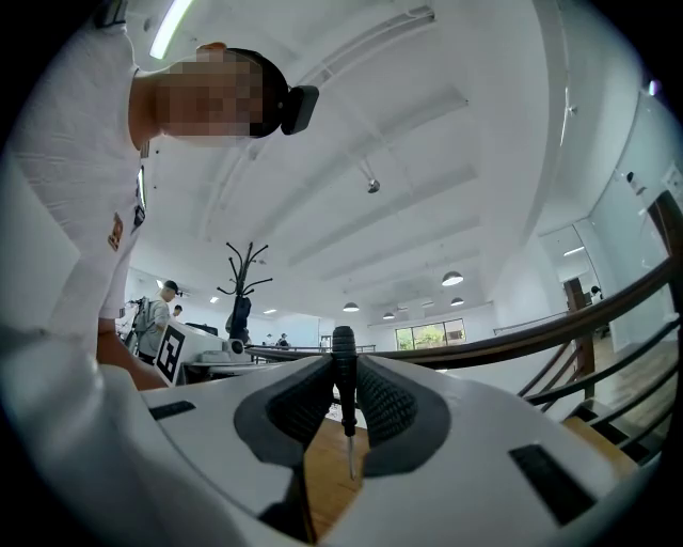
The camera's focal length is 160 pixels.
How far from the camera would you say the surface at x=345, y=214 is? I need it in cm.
About 392.5 centimeters from the camera.
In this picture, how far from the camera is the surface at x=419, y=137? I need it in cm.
About 214.9 centimeters from the camera.
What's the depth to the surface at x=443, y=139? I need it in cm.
Depth: 210.4 centimeters.
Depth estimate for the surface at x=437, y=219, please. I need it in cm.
That's 390.6 centimeters.
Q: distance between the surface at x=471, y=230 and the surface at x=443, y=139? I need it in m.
About 2.949 meters, straight-line.
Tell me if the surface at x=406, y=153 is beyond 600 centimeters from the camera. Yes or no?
no
